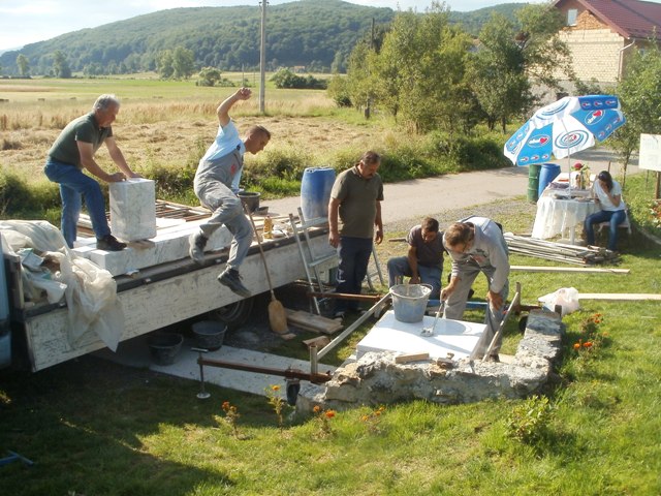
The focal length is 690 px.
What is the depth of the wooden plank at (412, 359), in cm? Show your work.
Edge pixels: (394, 359), (430, 357)
Physical span ~ 27.0 cm
Apparent span = sqrt((430 - 394)**2 + (359 - 357)**2) = 36 px
Depth = focal length * physical span / apparent span = 690 * 27.0 / 36 = 517.5 cm
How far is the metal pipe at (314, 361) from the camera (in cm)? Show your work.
Edge pixels: (313, 344), (314, 374)
Physical span ~ 24.0 cm
Apparent span = sqrt((314 - 313)**2 + (374 - 344)**2) = 30 px
Depth = focal length * physical span / apparent span = 690 * 24.0 / 30 = 552.0 cm
